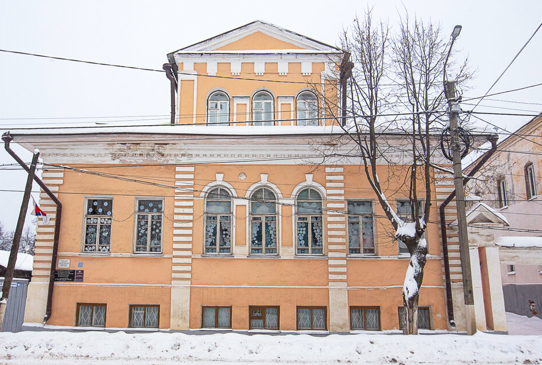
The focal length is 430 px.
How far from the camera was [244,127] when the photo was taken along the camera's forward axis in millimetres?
15521

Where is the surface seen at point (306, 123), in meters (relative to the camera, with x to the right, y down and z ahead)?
(1.35, -2.26, 16.78)

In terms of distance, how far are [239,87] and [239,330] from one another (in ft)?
29.6

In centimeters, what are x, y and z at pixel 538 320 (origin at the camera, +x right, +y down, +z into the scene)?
(1225, 632, 2000)

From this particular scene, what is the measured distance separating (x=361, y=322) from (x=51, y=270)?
10.3 metres

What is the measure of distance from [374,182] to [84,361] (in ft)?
29.6

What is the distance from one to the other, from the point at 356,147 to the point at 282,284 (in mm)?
5189

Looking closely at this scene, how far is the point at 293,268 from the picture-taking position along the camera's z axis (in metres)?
14.3

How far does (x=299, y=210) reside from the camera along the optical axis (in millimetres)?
15005

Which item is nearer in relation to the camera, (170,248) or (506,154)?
(170,248)

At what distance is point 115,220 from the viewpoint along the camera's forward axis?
1462 cm

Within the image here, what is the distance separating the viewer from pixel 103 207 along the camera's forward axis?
14.8m

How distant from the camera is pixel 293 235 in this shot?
48.1 feet

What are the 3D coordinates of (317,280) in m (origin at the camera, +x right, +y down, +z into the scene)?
(1.52, 3.21, 14.18)

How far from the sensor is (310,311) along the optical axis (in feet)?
46.1

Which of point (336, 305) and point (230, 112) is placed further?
point (230, 112)

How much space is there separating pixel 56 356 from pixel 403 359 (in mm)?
7347

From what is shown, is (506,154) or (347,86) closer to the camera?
(347,86)

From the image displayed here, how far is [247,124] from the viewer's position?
53.9ft

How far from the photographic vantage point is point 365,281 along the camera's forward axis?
14.2m

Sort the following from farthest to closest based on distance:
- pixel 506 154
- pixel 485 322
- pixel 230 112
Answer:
pixel 506 154, pixel 230 112, pixel 485 322

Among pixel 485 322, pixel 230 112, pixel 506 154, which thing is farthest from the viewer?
pixel 506 154

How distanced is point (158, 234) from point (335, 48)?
29.1ft
